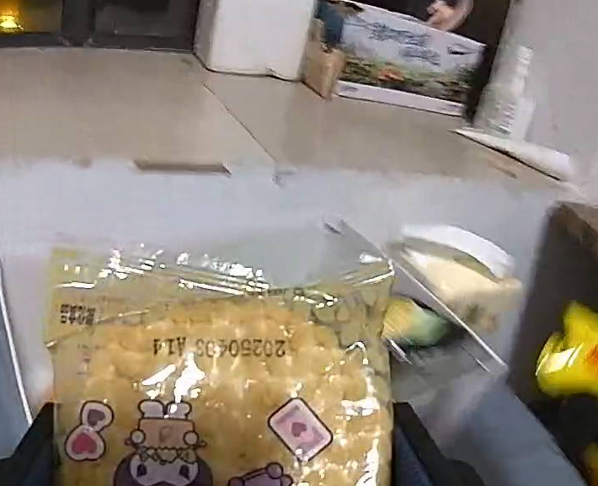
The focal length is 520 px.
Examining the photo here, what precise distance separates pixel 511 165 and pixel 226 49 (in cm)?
48.0

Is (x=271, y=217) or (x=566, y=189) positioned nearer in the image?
(x=271, y=217)

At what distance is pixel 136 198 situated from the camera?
454 millimetres

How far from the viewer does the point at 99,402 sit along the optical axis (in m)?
0.10

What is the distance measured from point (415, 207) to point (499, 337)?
388 millimetres

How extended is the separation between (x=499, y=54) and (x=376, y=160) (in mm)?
480

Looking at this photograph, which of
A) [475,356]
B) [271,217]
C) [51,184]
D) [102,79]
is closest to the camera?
[475,356]

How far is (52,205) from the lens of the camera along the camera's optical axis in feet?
1.39

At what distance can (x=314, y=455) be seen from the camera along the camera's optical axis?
9.6 centimetres

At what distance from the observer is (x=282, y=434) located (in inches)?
3.82

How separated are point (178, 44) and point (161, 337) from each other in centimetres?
91.2

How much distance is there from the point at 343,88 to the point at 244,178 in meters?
0.40

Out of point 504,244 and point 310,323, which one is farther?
point 504,244

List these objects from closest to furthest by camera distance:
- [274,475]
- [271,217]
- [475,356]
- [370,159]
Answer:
[274,475] < [475,356] < [271,217] < [370,159]

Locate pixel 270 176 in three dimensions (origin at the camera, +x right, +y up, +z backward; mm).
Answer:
(-27, 65, -502)

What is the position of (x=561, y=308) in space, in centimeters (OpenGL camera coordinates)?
(51.1, -11.7, -90.5)

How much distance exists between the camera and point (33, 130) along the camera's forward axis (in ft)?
1.50

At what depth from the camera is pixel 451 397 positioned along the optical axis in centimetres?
29.2

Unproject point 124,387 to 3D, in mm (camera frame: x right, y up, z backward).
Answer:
(-35, -29, -97)

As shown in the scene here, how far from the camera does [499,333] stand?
844mm

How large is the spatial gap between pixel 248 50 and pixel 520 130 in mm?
478

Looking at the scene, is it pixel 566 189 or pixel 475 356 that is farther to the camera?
pixel 566 189

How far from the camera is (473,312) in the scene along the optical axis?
50.9cm
